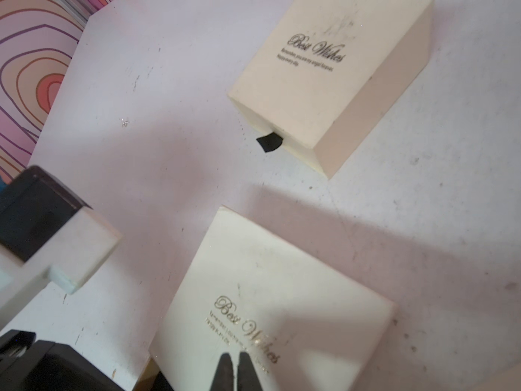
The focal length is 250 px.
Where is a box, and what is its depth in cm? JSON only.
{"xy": [343, 53], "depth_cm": 13.1}
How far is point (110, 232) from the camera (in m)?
0.113
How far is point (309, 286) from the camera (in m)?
0.105
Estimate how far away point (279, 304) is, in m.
0.111
